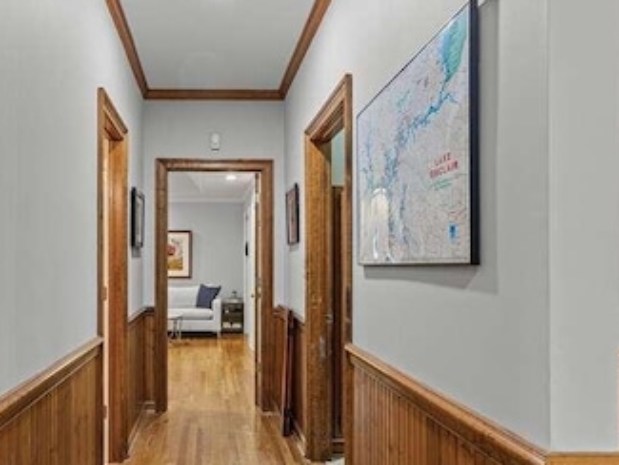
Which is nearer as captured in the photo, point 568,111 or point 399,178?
point 568,111

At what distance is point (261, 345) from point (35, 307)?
346cm

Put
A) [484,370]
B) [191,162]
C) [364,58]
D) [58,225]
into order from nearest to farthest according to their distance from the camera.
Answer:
1. [484,370]
2. [58,225]
3. [364,58]
4. [191,162]

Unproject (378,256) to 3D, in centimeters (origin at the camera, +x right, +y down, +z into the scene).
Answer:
(24, 9, 229)

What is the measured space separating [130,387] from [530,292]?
3301mm

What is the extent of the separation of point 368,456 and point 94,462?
1234 mm

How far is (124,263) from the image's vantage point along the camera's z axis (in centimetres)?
377

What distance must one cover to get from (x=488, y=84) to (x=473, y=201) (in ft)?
0.85

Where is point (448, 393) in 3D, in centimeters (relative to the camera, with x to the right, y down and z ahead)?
(35, 42, 165)

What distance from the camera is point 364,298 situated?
258cm

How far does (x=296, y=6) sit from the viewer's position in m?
3.40

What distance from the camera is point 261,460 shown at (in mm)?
3694

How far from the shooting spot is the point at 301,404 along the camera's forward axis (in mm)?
4132

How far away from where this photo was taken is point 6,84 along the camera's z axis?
156 centimetres

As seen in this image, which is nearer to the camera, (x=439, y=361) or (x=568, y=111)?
(x=568, y=111)

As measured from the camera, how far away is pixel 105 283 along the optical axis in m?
3.67

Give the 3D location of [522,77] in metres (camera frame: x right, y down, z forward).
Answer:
(0.42, -0.31, 1.34)

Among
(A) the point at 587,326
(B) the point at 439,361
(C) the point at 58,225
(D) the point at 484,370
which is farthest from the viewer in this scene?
(C) the point at 58,225

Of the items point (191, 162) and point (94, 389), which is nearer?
point (94, 389)

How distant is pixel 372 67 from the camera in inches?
97.9

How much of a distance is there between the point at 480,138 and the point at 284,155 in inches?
136

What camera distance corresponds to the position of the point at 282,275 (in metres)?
4.86

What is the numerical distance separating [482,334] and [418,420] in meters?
0.50
